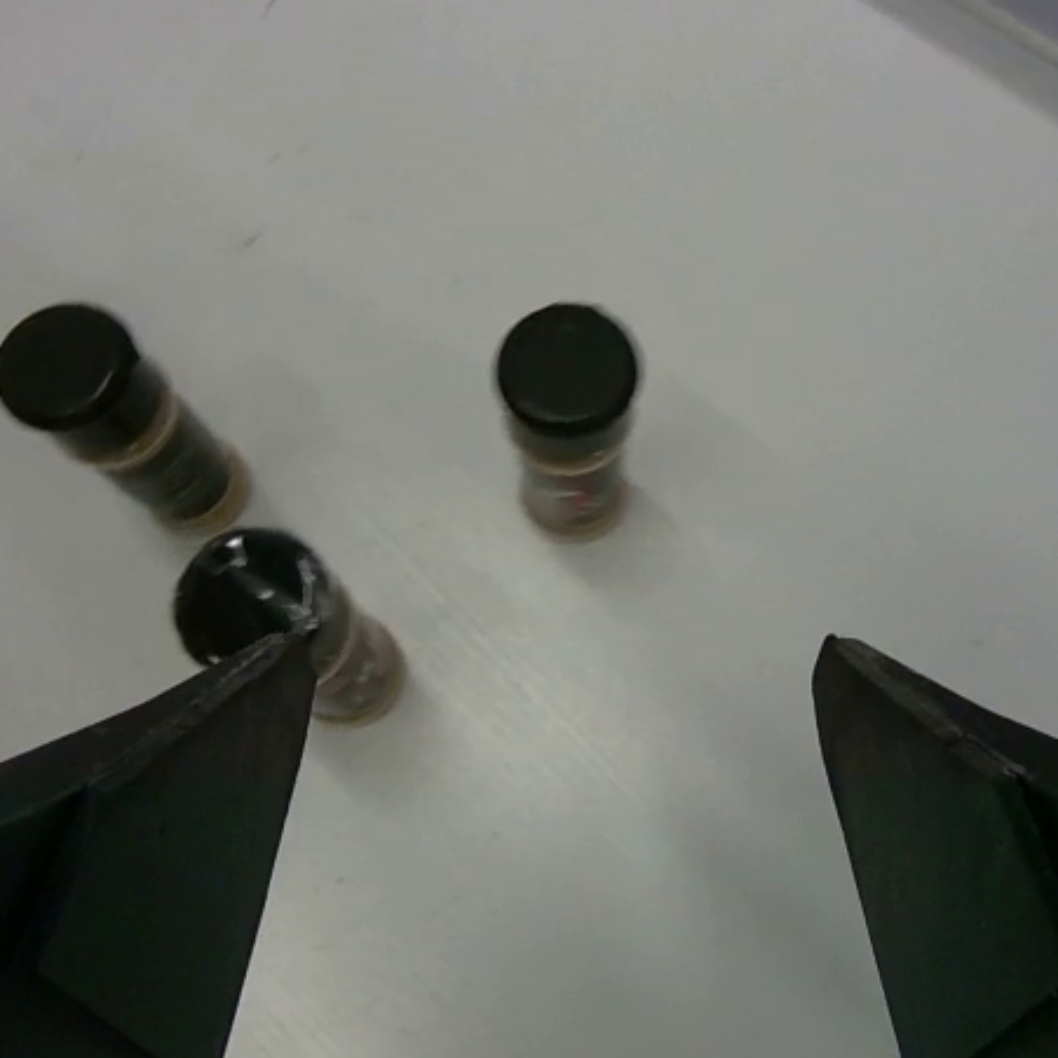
Prompt: Could you tell me the width of the black-capped jar at column 73, row 376? Use a full sentence.
Response: To grasp the black-capped jar at column 73, row 376, the gripper must open about 33 millimetres.

Prompt: What's the range from the camera to the black-capped jar at column 73, row 376? Use a full sentence.
Response: The photo places the black-capped jar at column 73, row 376 at a depth of 257 millimetres.

